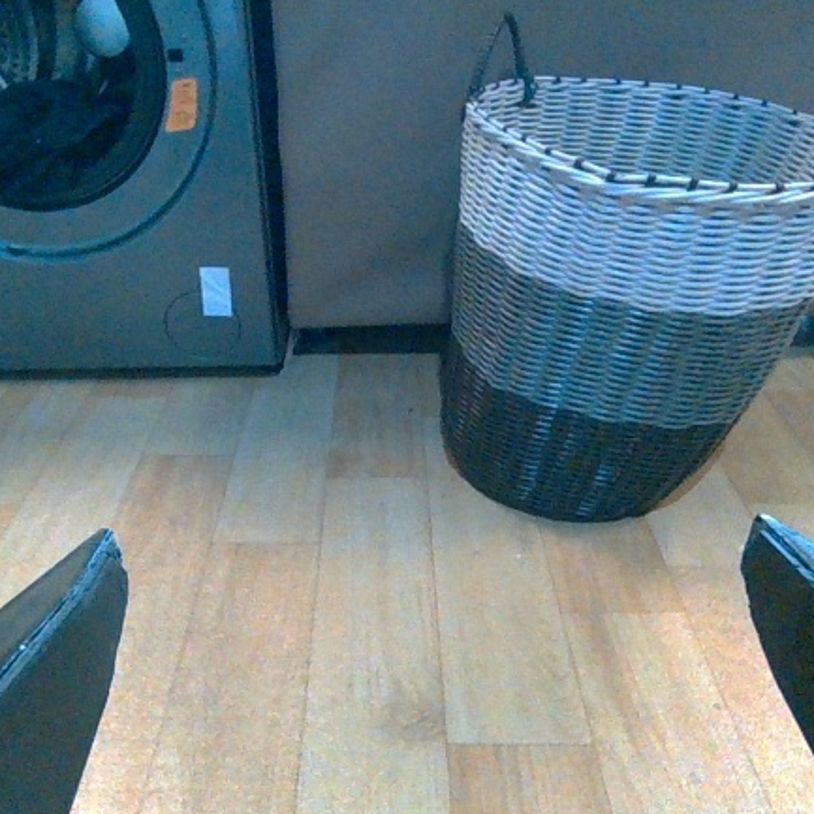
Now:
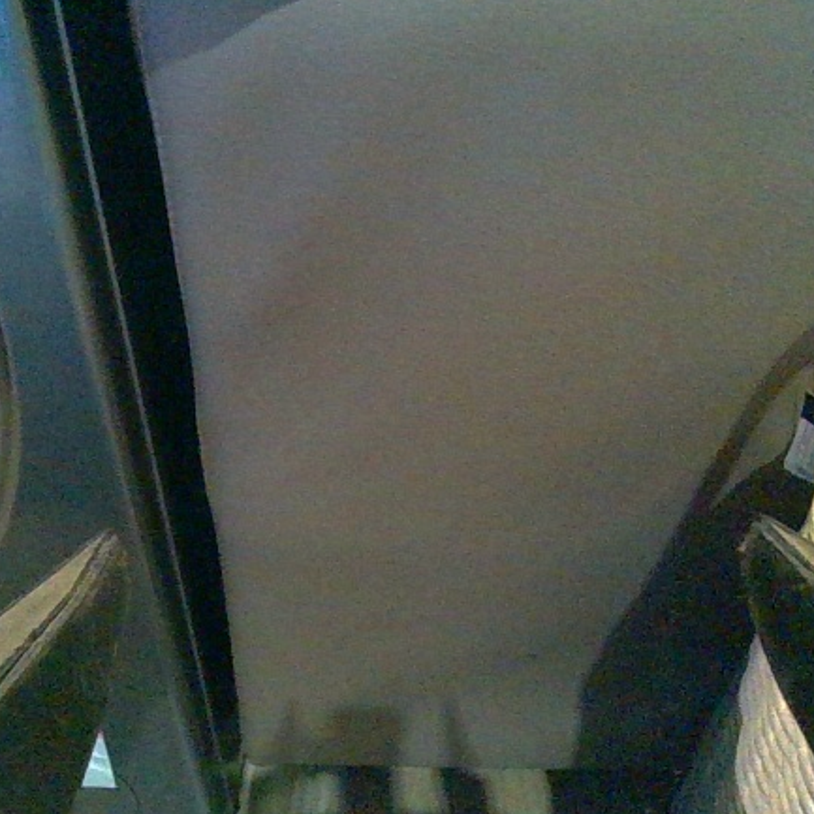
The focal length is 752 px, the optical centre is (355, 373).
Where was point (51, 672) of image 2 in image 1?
on the gripper
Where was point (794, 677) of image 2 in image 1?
on the gripper
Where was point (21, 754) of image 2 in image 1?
on the gripper
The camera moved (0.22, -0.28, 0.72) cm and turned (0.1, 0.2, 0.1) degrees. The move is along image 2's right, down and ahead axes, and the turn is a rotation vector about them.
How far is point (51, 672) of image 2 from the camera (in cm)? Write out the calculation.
In image 1: it moves with the camera, so can't triangulate
Estimated depth ≈ 8.8 cm
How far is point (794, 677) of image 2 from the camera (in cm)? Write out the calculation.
In image 1: it moves with the camera, so can't triangulate
Estimated depth ≈ 9.0 cm
